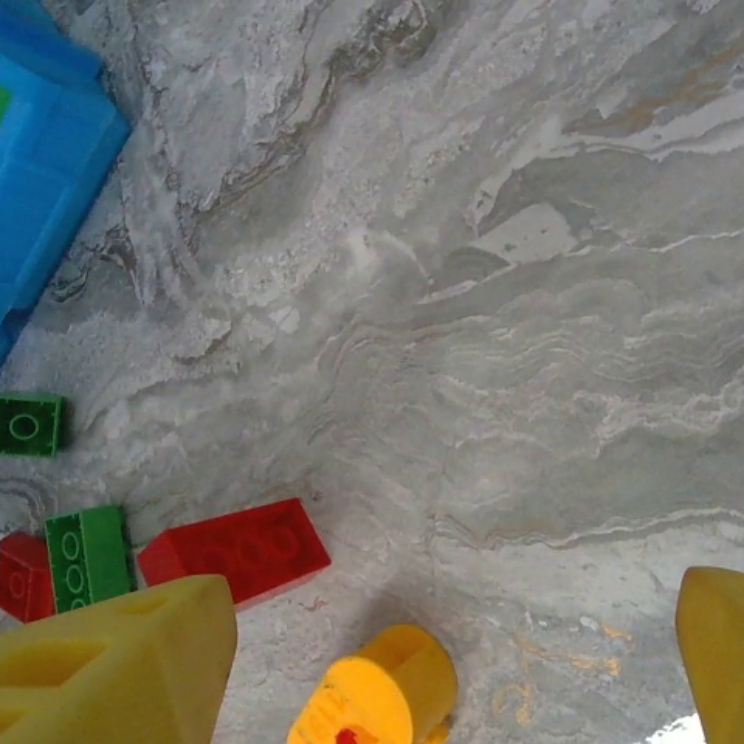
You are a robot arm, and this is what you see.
Suppose a hand presses on the camera-view right side of the stray green brick at pixel (87, 549) and shoves it sideways; will the stray green brick at pixel (87, 549) go toward the gripper or away from the gripper? away from the gripper
Which direction word would mislead someone about where the stray green brick at pixel (87, 549) is relative to the red lego at pixel (267, 546), left or right? right
